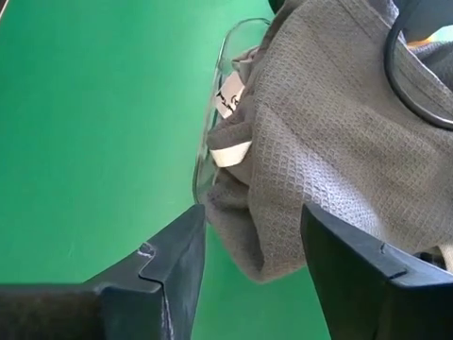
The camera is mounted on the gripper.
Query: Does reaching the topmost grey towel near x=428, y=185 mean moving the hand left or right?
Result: right
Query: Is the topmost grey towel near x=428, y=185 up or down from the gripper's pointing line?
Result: down
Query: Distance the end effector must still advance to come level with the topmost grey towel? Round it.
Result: 9 cm
